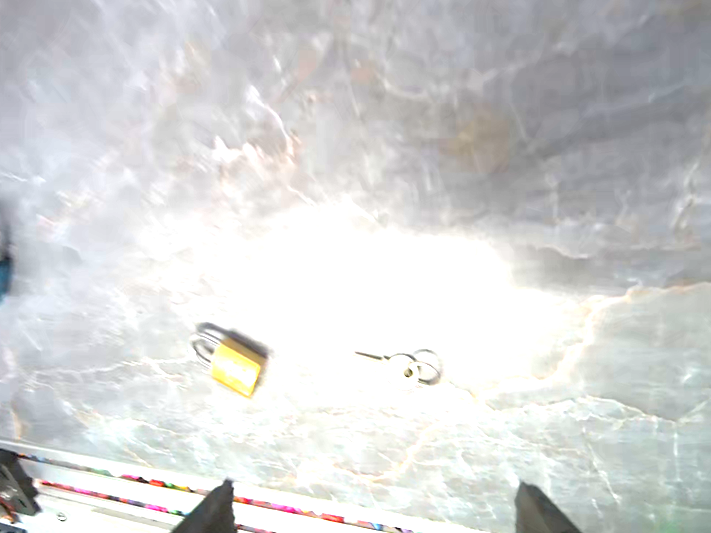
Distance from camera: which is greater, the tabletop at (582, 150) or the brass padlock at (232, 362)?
brass padlock
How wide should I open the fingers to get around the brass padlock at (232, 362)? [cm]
2.4
